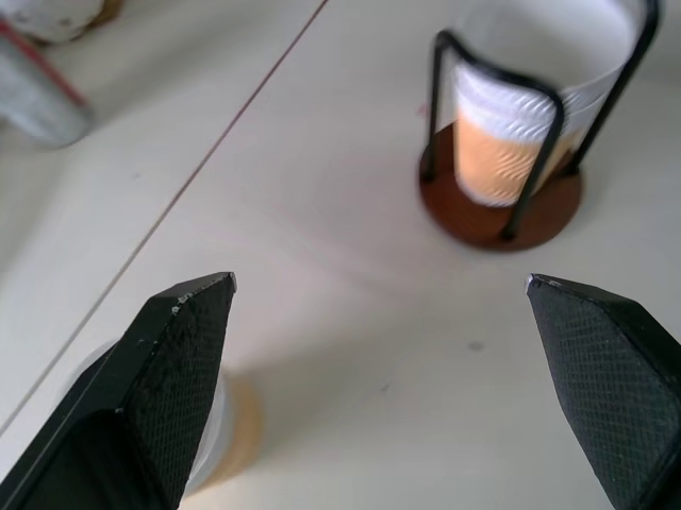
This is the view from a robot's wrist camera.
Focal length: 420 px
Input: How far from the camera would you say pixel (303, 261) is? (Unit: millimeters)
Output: 261 millimeters
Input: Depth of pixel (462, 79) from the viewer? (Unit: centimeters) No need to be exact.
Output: 18 centimeters
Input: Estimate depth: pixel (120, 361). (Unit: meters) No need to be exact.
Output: 0.06 meters
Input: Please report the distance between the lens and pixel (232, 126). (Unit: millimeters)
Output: 315 millimeters
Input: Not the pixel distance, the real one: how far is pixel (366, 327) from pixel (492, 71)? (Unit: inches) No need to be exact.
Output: 6 inches
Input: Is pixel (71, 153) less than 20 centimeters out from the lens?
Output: Nope
